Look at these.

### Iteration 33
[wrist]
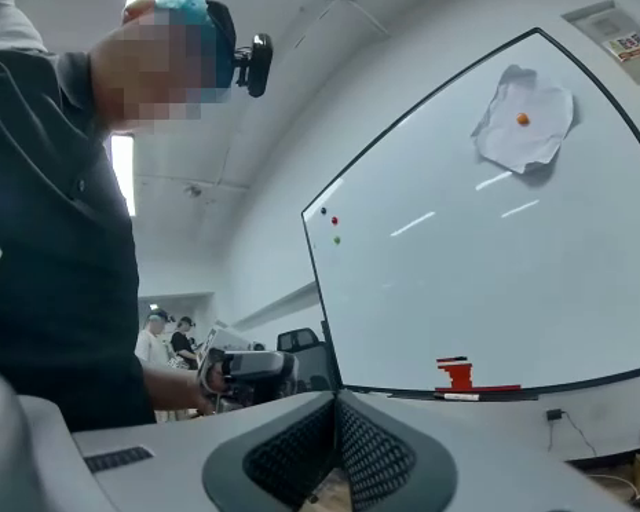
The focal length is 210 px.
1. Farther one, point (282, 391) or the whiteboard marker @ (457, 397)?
the whiteboard marker @ (457, 397)
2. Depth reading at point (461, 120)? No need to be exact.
0.48 m
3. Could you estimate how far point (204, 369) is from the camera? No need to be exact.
0.25 m
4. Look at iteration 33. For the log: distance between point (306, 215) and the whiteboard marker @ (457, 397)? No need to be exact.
1.00 m
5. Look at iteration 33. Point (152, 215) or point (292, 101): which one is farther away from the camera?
point (152, 215)

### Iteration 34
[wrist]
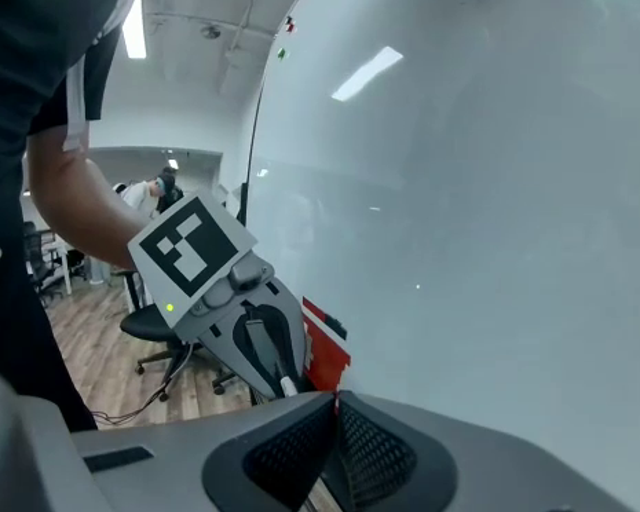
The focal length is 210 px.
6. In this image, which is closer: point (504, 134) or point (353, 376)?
point (504, 134)
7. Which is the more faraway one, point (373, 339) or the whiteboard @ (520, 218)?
point (373, 339)
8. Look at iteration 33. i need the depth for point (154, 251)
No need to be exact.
3.09 m

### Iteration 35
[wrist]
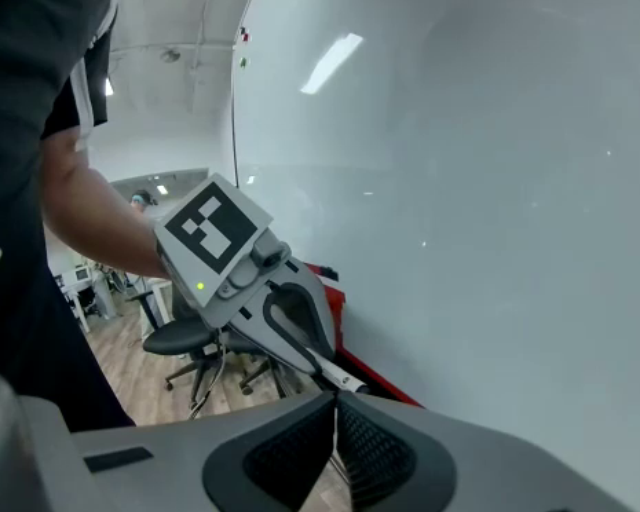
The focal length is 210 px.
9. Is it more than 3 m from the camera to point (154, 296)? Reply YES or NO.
NO
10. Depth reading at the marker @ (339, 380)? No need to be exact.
0.16 m
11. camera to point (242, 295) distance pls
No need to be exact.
0.18 m
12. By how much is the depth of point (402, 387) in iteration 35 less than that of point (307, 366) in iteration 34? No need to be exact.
0.09 m
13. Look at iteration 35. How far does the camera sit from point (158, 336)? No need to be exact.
1.17 m
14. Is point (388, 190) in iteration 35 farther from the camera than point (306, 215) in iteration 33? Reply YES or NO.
NO
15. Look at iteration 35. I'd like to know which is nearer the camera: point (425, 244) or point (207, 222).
point (425, 244)
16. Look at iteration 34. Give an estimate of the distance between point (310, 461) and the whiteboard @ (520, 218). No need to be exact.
0.15 m
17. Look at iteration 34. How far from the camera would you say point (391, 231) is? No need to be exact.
0.14 m
